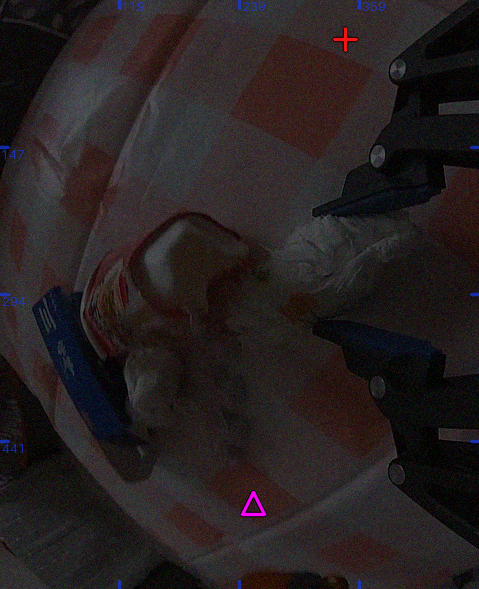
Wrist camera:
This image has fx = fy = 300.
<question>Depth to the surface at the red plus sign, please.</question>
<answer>Maybe 4.0 inches.</answer>
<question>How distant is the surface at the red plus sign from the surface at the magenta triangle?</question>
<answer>Best guess: 11.7 inches.</answer>
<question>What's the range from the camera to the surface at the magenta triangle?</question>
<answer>7.2 inches or so.</answer>
